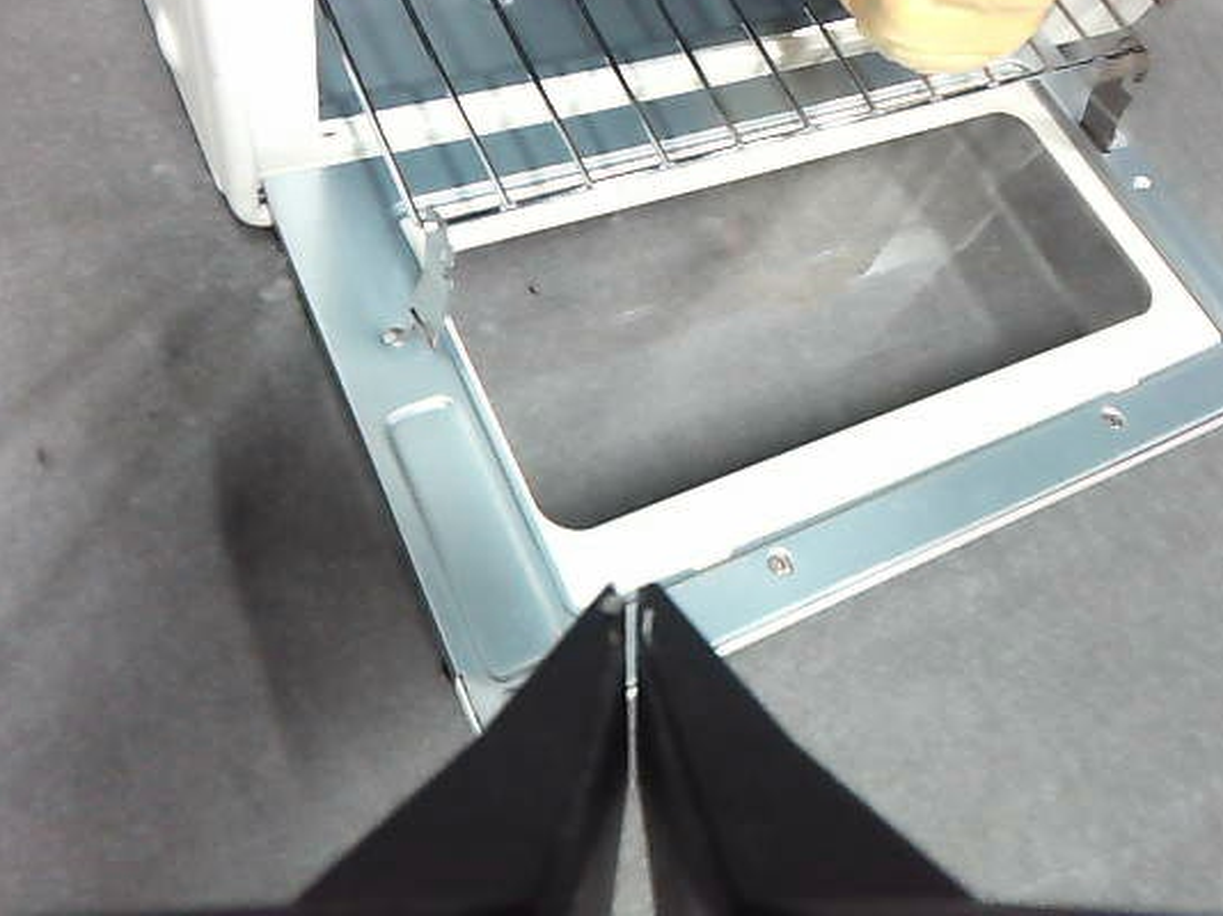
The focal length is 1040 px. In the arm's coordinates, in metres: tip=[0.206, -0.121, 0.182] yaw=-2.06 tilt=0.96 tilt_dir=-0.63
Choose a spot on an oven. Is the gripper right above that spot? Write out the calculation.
Oven: at (711, 303)
Spot straight below the gripper: (507, 851)
Offset right in the image ≈ 0.057 m
Offset up in the image ≈ 0.168 m
Image right, in the arm's axes = (cos(yaw), sin(yaw)) = (cos(-2.06), sin(-2.06)) = (-0.470, -0.883)
Image up, in the arm's axes = (-sin(yaw), cos(yaw)) = (0.883, -0.470)
Move = offset right × image right + offset up × image up = 0.057 × (-0.470, -0.883) + 0.168 × (0.883, -0.470) = (0.122, -0.129) m
Goal = tip + move = (0.206, -0.121) + (0.122, -0.129) = (0.328, -0.250) m
Length of the move = √(0.122² + (-0.129)²) = 0.178 m
Lined up (within 0.02 m)? 0.178 ≥ 0.02, so no
